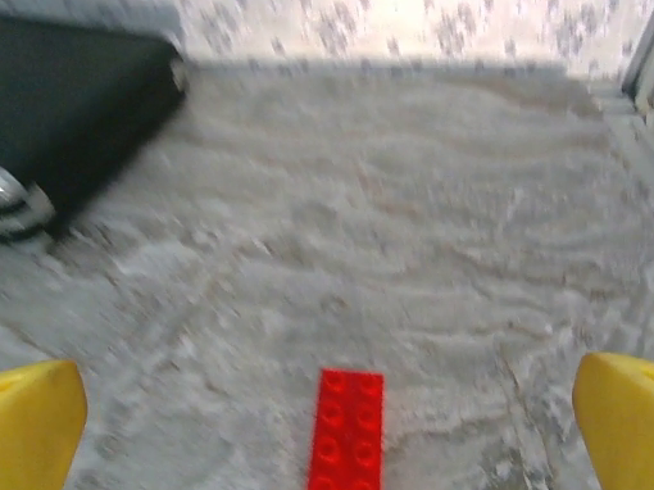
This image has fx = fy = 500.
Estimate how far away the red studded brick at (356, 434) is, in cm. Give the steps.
True span ≈ 3.0 cm
Opposite edges: (314, 433), (382, 436)
Span in pixels = √((382 − 314)² + (436 − 433)²) = 68 px
Distance from the camera = focal length × true span / span in pixels = 500 × 3.0 / 68 = 22.1 cm
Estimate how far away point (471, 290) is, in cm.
30.5
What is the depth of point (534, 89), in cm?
46.9
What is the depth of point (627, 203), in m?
0.357
